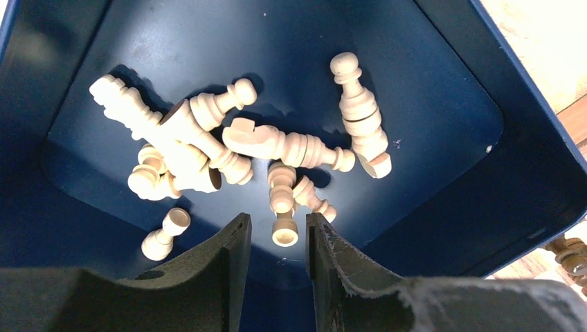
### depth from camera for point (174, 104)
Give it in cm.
Roughly 13.6 centimetres.

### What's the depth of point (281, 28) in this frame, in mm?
About 121 millimetres from the camera.

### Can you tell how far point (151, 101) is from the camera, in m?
The camera is 0.135 metres from point (151, 101).

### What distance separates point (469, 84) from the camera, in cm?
That's 13.9 centimetres.

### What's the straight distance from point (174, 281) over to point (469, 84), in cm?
Looks like 14.6 centimetres.

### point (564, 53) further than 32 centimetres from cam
No.

